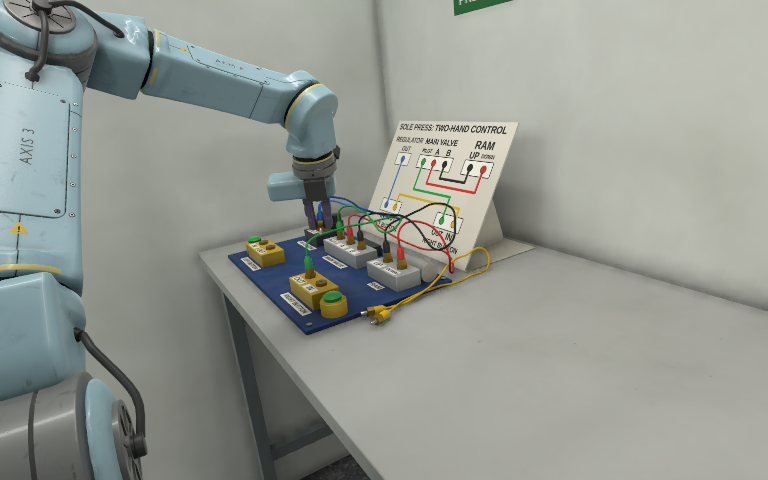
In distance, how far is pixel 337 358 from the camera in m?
0.698

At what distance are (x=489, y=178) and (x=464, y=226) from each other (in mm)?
105

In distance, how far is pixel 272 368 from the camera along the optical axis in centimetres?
145.5

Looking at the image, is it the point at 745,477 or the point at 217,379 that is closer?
the point at 745,477

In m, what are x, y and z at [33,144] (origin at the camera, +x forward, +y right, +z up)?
(0.400, -0.284, 0.077)

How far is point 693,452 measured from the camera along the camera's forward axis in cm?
46.8

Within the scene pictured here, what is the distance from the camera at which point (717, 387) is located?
554 mm

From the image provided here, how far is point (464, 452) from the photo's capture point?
49.9 cm

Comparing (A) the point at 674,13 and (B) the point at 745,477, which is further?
(A) the point at 674,13

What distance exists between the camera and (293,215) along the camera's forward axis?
138.7cm

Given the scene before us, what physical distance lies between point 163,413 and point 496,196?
3.398 ft

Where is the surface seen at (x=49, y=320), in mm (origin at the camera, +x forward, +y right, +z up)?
(312, -212, -51)

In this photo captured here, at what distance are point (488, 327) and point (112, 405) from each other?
53.5 cm

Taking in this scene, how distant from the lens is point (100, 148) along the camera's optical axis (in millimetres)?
1117

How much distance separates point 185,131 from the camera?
3.935ft

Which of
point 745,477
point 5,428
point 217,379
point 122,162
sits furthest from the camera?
point 217,379

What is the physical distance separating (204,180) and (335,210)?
0.378m

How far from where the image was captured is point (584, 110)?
2.918 feet

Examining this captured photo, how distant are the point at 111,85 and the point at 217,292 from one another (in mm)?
851

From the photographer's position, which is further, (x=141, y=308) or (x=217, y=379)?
(x=217, y=379)

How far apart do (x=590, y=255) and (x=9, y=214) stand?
90.0 centimetres

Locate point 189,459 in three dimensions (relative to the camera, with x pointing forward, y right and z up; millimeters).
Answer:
(1383, -546, -616)

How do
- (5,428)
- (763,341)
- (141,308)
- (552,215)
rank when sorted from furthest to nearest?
(141,308) > (552,215) > (763,341) > (5,428)
